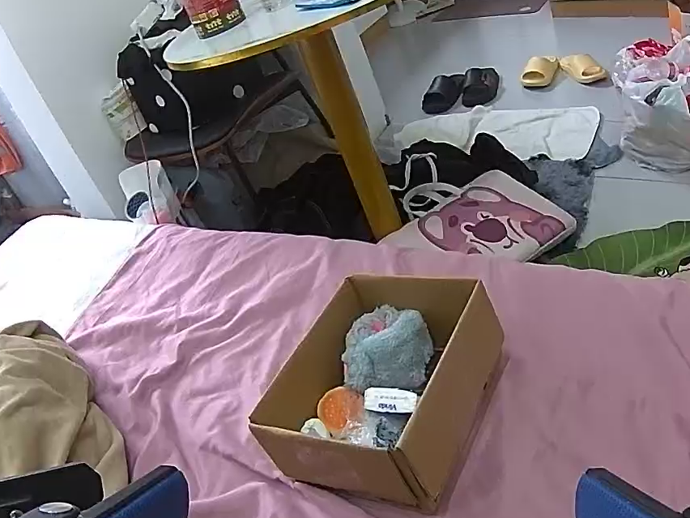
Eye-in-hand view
What's the camera's distance to the white plastic bag at pixel column 670, row 96? -> 49.3 inches from the camera.
Determine the physical width of the cardboard box at pixel column 413, row 473. -> Something like 7.1 inches.
Give an estimate of the distance between the white plastic bag at pixel column 670, row 96 and the cardboard box at pixel column 413, row 473. -> About 48.7 inches.
